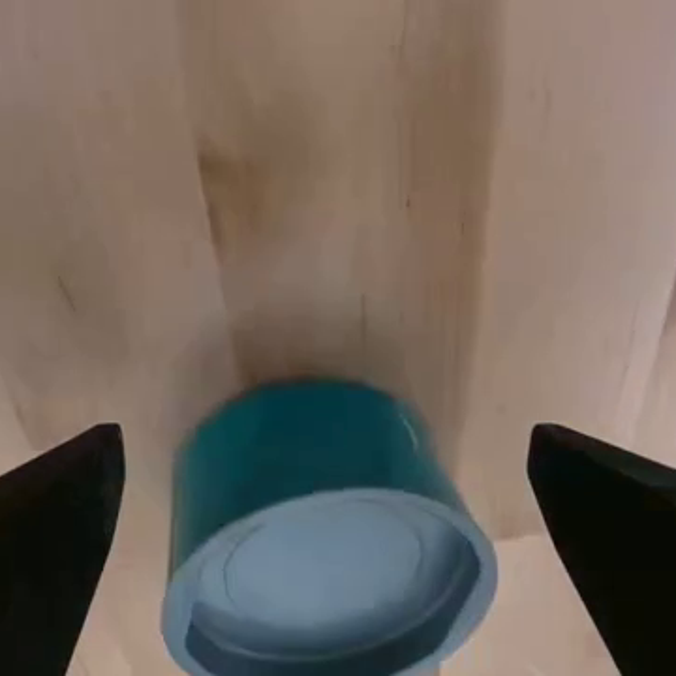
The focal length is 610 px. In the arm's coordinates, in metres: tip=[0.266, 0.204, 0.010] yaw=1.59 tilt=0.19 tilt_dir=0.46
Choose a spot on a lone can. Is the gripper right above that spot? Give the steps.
Lone can: pixel (327, 522)
Spot straight below the gripper: (338, 444)
Offset right in the picture ~ -0.004 m
Offset up in the picture ~ -0.003 m
Picture right, in the arm's axes = (cos(yaw), sin(yaw)) = (cos(1.59), sin(1.59)) = (-0.019, 1.000)
Picture up, in the arm's axes = (-sin(yaw), cos(yaw)) = (-1.000, -0.019)
Move = offset right * picture right + offset up * picture up = -0.004 * (-0.019, 1.000) + (-0.003) * (-1.000, -0.019) = (0.003, -0.004) m
Target = tip + move = (0.266, 0.204) + (0.003, -0.004) = (0.269, 0.200) m
Length of the move = sqrt(0.003**2 + (-0.004)**2) = 0.005 m
Lined up (within 0.02 m)? 0.005 < 0.02, so yes
